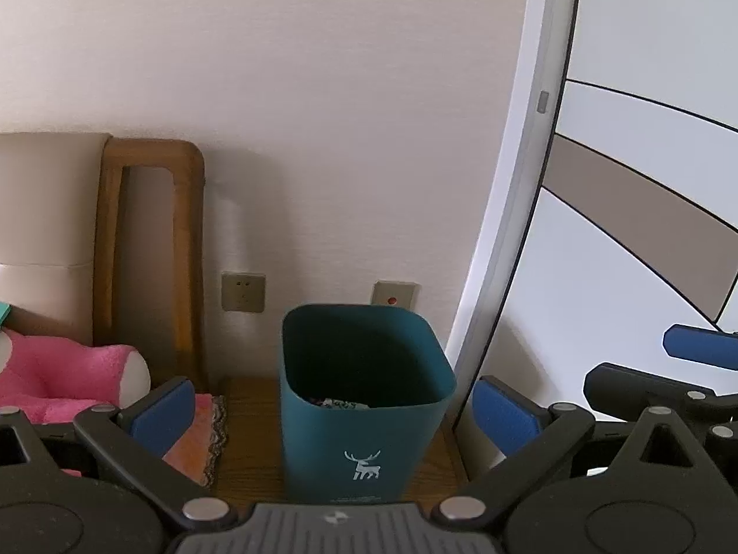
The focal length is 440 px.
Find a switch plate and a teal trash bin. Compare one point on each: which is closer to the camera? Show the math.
Switch plate: pixel (243, 290), depth ≈ 80.6 cm
Teal trash bin: pixel (380, 356), depth ≈ 70.0 cm
Depths: 70.0 < 80.6
Closer: teal trash bin
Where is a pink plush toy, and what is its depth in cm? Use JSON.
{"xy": [52, 377], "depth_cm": 55.5}
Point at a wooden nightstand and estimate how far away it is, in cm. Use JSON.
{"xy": [250, 462], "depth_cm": 70.3}
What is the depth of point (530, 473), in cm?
6.7
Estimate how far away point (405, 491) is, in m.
0.677
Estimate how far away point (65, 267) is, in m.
0.613
